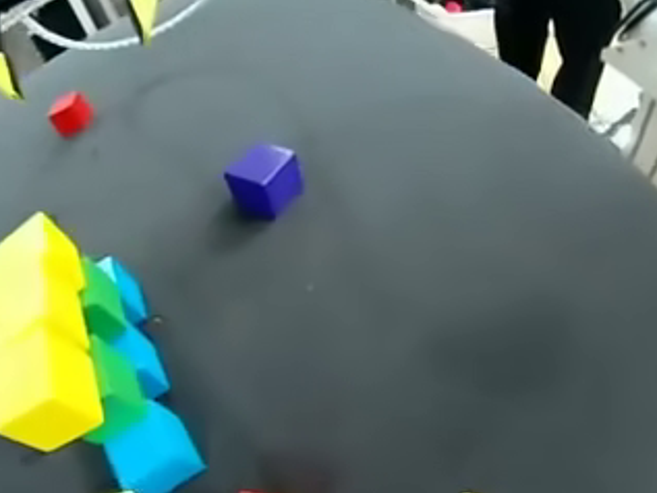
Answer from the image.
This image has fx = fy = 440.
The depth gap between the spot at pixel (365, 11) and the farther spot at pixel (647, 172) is 0.068 metres.
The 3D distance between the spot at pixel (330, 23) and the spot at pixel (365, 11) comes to 0.046 metres.
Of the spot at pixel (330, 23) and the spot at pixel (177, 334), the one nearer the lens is the spot at pixel (177, 334).
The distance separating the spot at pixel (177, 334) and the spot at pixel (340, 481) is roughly 0.116 metres.
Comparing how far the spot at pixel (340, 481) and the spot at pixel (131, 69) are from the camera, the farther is the spot at pixel (131, 69).
